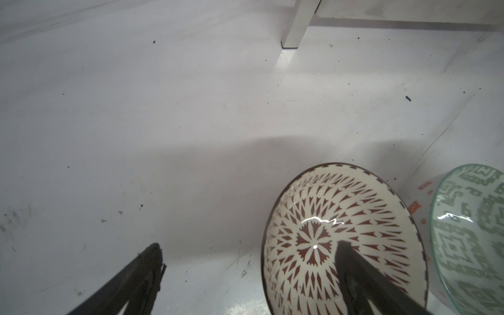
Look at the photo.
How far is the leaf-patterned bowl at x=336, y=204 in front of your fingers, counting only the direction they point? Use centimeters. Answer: 6.0 centimeters.
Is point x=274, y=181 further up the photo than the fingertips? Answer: Yes.
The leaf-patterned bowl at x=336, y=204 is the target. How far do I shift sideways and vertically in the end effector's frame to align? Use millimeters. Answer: Move the gripper 80 millimeters right and 21 millimeters down.
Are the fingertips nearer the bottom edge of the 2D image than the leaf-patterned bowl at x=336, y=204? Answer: Yes.
